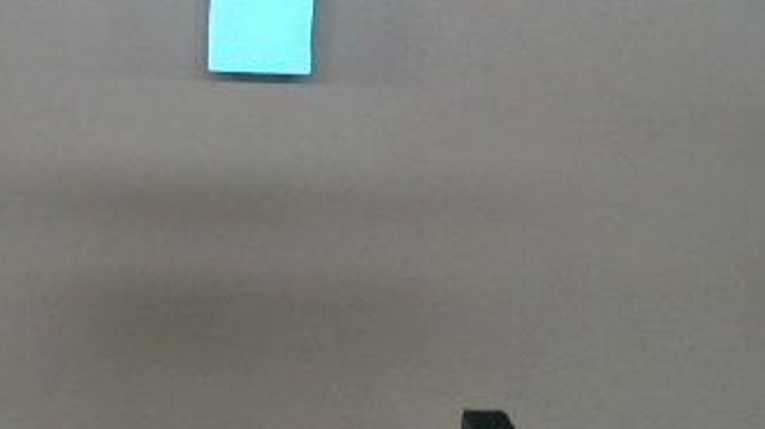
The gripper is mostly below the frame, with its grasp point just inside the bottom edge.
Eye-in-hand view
Q1. The blue block seen at (260, 17): how far in front of the fingers, along the direction the hand points, in mm?
A1. around 363mm

Q2. Could you tell me how far to the left or right the blue block seen at (260, 17) is from the fingers, in mm?
A2. 13mm to the right

Q3. Given the wrist camera frame, should the end effector be moved up or down to point directly at the blue block seen at (260, 17)?
A3. up

